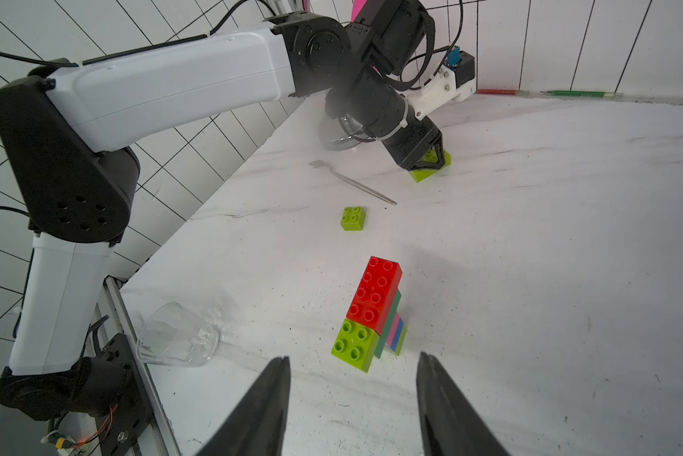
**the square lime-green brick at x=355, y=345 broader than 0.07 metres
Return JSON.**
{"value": false}

